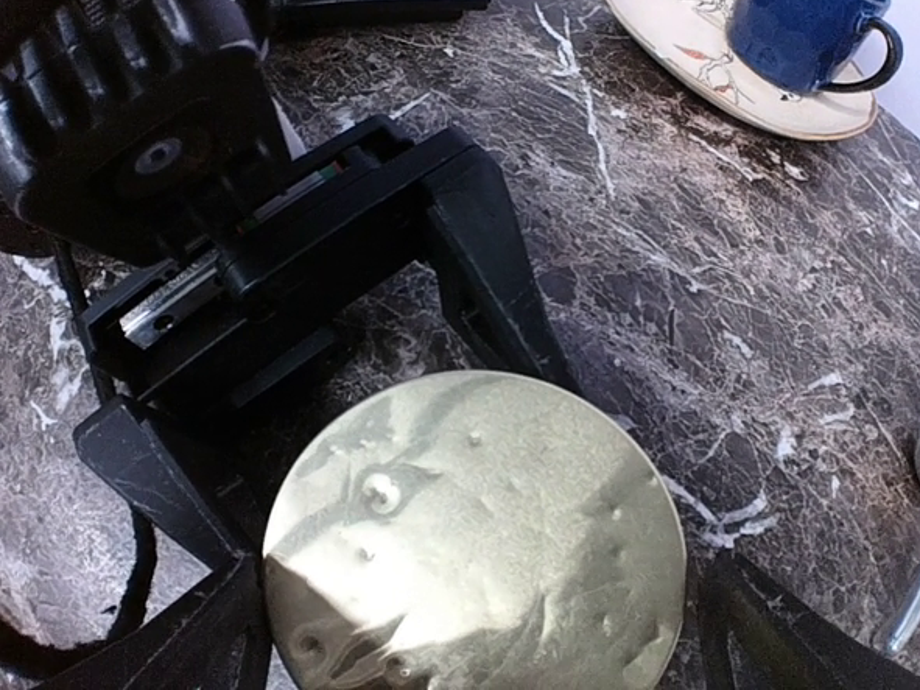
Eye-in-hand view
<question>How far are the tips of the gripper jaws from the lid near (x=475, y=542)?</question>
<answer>11 mm, roughly.</answer>
